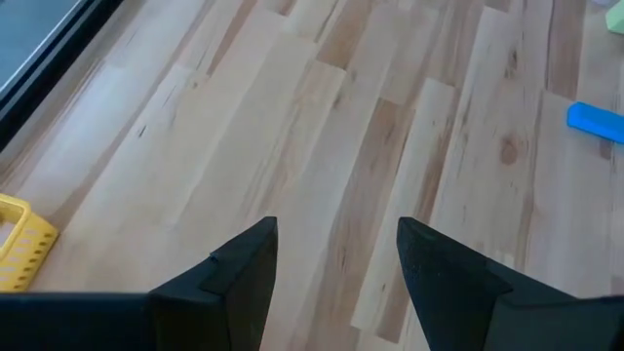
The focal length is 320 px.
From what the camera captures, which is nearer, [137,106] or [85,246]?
[85,246]

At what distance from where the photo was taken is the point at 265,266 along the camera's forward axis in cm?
8.6

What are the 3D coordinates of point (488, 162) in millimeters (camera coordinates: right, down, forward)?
(187, -17, 337)

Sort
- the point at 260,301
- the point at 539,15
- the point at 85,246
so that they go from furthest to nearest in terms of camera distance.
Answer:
the point at 539,15, the point at 85,246, the point at 260,301

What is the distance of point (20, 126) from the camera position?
30.8 centimetres

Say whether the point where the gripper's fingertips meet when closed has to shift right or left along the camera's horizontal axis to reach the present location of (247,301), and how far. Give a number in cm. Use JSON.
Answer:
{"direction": "left", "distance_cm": 2.5}

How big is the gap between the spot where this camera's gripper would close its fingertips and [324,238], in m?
0.195

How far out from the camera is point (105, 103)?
0.324 m

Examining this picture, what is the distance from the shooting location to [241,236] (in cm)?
8.8

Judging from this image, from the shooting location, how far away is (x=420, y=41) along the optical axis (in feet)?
1.254

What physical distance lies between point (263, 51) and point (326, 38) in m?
0.076

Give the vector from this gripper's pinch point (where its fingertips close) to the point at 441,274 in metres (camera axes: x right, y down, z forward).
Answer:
(0.022, 0.005, -0.030)

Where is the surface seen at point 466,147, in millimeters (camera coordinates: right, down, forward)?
(164, -33, 340)

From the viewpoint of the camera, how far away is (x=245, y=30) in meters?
0.368

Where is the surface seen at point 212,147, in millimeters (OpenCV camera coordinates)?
(-104, -31, 319)

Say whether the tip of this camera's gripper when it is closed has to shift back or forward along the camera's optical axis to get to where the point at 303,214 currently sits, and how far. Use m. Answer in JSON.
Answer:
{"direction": "forward", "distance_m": 0.196}

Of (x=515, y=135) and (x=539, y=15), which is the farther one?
(x=539, y=15)

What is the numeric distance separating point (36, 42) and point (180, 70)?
0.478 ft

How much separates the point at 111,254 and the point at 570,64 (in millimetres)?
554

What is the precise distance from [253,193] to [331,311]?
131 mm

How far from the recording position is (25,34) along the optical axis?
328 millimetres

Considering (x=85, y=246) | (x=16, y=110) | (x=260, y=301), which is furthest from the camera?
(x=16, y=110)

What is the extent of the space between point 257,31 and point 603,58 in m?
0.433

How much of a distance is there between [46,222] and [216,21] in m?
0.269

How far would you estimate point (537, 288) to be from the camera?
6.3cm

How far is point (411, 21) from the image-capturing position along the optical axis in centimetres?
39.2
